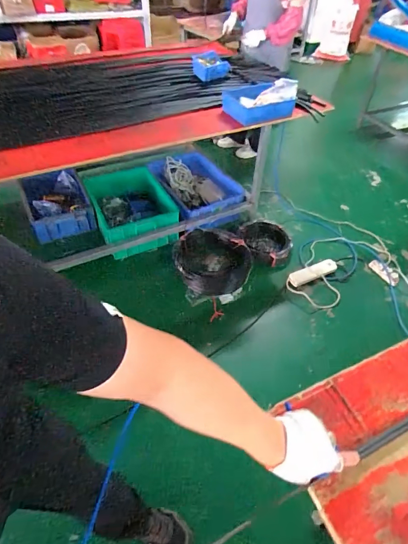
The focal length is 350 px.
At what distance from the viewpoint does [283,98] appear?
148.3cm

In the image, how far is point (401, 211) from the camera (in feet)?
7.664

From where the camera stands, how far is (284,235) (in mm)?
2015

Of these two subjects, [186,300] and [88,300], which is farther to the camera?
[186,300]

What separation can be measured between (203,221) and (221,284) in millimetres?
393

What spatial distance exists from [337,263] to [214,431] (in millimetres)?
1680

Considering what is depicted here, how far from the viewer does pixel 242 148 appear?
2.793m

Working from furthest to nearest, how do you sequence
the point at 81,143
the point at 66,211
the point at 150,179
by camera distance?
the point at 150,179
the point at 66,211
the point at 81,143

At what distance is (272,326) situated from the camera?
167.4 cm

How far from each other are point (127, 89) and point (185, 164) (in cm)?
69.4

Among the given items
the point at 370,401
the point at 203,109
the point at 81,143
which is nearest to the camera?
the point at 370,401

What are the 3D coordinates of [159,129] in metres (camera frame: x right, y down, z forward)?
(-0.194, -0.625, 1.499)

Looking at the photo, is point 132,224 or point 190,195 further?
point 190,195

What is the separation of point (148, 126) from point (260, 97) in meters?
0.502

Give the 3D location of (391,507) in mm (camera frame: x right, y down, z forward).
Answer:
(302, 379, 558)

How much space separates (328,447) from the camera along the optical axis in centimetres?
54.2

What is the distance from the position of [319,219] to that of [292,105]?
877 mm

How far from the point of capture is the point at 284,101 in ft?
4.883

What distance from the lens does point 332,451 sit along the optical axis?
1.775 ft

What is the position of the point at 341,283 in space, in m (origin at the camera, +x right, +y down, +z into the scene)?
(0.744, 0.061, 1.847)

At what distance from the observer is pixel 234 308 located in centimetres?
173.5

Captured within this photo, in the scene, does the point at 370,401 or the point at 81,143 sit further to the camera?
the point at 81,143

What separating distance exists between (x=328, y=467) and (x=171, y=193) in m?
1.911
